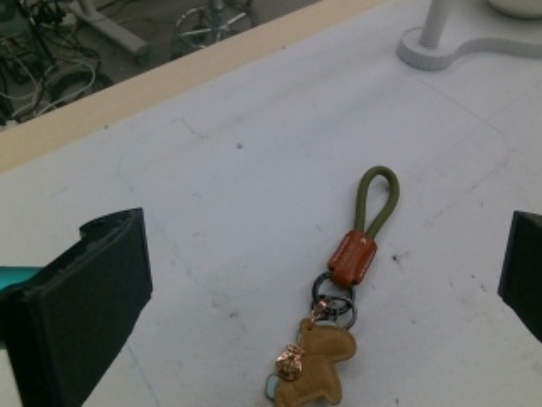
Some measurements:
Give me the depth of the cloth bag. not in this picture
